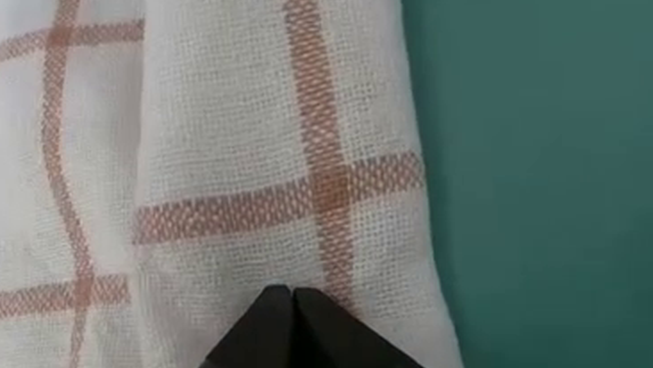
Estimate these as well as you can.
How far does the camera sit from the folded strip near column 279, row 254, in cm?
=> 11.5 cm from the camera.
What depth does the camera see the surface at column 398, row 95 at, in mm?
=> 120 mm or so.
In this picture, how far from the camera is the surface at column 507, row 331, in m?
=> Maybe 0.116 m.
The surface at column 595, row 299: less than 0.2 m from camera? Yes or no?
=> Yes
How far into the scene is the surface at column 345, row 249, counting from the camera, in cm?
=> Estimated at 11.4 cm.
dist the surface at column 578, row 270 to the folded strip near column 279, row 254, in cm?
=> I'd say 5.6 cm.
